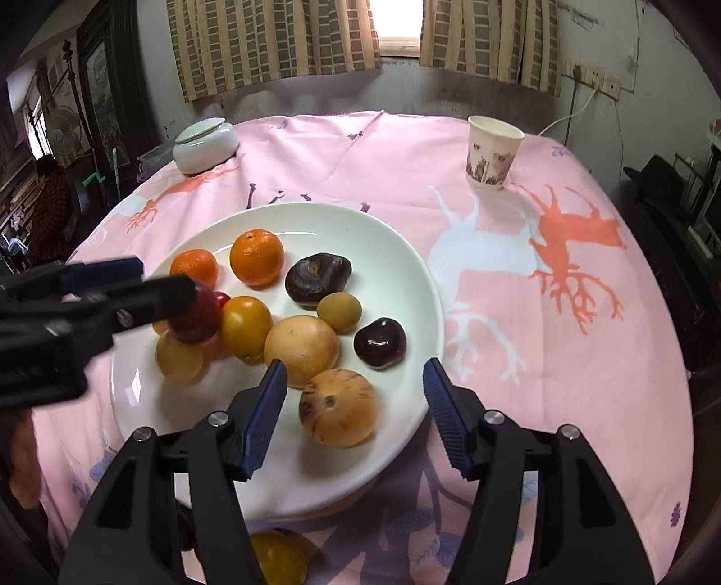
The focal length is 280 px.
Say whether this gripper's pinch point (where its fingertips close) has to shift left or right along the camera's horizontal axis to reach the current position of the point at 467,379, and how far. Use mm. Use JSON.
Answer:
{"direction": "right", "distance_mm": 71}

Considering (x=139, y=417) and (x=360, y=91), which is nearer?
(x=139, y=417)

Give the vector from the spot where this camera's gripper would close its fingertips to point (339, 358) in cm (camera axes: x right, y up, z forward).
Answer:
(-1.3, -0.6, 4.9)

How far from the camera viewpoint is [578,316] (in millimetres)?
176

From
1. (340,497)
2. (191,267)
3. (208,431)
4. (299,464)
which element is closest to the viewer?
(208,431)

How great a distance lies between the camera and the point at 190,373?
6.20 inches

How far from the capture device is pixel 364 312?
198 mm

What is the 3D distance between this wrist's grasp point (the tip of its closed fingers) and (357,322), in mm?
66

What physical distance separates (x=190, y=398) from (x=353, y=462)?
0.126 m

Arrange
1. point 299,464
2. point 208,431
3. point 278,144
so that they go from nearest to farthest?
point 208,431, point 299,464, point 278,144

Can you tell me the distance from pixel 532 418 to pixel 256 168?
0.460 metres

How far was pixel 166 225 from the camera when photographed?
32.4cm

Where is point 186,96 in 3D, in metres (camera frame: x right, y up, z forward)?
(-0.807, 0.935, 0.868)

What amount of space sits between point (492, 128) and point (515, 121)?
0.743 m

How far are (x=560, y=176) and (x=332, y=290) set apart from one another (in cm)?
39.9

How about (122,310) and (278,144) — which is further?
(278,144)

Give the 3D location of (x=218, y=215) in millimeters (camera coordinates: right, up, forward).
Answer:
(-181, 102, 319)

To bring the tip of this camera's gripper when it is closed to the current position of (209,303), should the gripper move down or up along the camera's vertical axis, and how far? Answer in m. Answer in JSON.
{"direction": "up", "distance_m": 0.031}

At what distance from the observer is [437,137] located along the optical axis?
1.354 ft

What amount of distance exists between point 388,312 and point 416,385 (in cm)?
6.3

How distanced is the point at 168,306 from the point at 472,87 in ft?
3.528

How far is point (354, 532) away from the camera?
11.2 centimetres

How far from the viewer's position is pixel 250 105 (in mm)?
965

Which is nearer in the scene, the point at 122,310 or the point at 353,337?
the point at 122,310

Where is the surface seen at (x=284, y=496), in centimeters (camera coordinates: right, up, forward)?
(-3.7, -10.4, 11.1)

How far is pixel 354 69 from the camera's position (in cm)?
72.5

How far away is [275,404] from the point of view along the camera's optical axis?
0.100 meters
